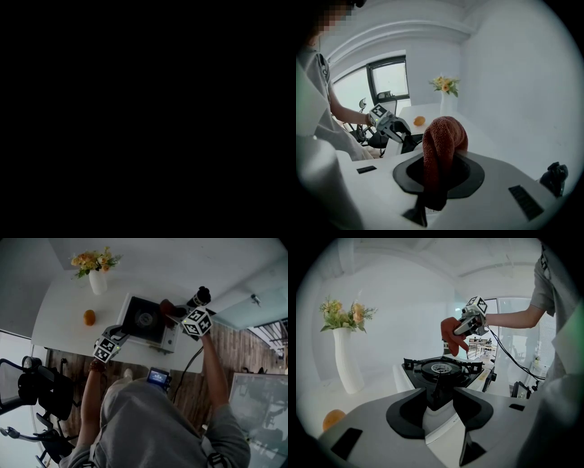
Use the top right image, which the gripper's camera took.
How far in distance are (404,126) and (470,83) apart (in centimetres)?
111.5

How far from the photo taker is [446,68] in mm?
1121

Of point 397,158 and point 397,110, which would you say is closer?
point 397,158

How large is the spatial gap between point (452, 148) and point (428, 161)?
31 millimetres

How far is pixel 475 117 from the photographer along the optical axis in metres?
1.007

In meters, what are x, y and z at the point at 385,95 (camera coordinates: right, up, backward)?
(-1.094, 0.388, -1.143)

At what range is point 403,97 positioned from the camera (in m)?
1.402

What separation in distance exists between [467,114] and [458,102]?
13.85 inches

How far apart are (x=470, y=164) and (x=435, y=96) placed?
51.77 inches

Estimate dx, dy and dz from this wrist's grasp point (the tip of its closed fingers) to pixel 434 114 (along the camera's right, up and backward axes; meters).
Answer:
(-0.039, 0.059, -0.544)

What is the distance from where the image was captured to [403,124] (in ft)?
0.954

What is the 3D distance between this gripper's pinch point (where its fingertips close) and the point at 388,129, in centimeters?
23.7

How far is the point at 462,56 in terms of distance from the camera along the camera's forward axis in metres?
0.973

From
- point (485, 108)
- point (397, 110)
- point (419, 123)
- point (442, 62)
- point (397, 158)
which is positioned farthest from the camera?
point (397, 110)

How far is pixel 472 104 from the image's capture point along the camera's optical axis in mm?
1051

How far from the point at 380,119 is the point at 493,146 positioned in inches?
22.65

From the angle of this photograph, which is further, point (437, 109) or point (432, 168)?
point (437, 109)

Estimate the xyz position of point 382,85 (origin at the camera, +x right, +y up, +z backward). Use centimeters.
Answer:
(-127.2, 65.8, -118.3)

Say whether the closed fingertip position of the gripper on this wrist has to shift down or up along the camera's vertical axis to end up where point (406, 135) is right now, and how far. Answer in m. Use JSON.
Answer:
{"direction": "down", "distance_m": 0.045}

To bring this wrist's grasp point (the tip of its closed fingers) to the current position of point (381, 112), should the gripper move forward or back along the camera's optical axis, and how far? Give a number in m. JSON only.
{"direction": "forward", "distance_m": 0.124}

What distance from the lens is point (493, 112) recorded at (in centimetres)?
68.6

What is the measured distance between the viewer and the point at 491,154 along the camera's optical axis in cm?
26.8

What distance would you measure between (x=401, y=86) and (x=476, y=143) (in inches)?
64.77

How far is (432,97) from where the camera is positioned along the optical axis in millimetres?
1301

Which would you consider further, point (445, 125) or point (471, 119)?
point (471, 119)

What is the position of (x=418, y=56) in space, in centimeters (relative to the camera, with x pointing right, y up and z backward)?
(-36.0, 100.0, -92.8)

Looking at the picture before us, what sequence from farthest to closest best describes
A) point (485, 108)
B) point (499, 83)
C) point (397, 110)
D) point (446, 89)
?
point (397, 110) > point (485, 108) > point (499, 83) > point (446, 89)
